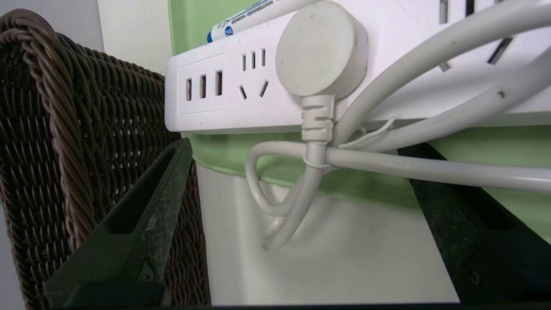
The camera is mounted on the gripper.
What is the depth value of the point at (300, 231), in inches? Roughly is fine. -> 7 inches
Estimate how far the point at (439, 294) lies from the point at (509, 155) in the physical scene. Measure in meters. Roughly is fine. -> 0.07 meters
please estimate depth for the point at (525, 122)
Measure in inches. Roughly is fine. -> 3 inches
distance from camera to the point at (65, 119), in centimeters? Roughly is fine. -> 14 centimeters
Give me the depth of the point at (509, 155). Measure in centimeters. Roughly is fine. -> 10 centimeters
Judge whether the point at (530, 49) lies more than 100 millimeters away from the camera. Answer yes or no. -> No
